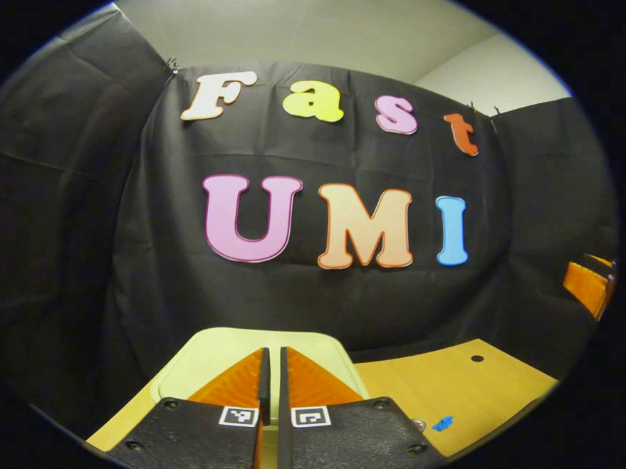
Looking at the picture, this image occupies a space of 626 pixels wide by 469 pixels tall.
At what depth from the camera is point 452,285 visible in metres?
0.73

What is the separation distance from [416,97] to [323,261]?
0.90m

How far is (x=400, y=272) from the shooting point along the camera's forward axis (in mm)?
704

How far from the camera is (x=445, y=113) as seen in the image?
2.444 feet

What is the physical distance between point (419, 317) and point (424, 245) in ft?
1.02

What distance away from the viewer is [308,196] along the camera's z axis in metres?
0.66

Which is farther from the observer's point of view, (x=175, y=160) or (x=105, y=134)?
(x=175, y=160)

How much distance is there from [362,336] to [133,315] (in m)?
0.83

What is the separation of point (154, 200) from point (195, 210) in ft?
0.56

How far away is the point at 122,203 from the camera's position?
1.780ft

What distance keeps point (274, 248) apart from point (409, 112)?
0.82 m

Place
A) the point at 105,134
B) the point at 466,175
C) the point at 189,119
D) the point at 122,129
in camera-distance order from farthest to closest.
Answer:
the point at 466,175, the point at 189,119, the point at 122,129, the point at 105,134

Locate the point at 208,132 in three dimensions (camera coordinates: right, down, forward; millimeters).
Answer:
(-339, -399, 624)

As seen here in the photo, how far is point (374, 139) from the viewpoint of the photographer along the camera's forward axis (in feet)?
2.35

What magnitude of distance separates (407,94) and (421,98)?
7.0cm

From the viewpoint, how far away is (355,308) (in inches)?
27.29

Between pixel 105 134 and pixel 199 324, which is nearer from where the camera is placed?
pixel 105 134

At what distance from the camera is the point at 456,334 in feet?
2.50

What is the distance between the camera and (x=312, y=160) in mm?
674

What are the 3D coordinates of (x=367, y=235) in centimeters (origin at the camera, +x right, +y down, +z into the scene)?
(17.2, 0.5, 68.8)

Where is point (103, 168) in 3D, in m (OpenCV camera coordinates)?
(-0.617, -0.238, 0.422)

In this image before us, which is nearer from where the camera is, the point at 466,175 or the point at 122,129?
the point at 122,129

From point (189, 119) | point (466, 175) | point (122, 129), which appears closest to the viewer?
point (122, 129)
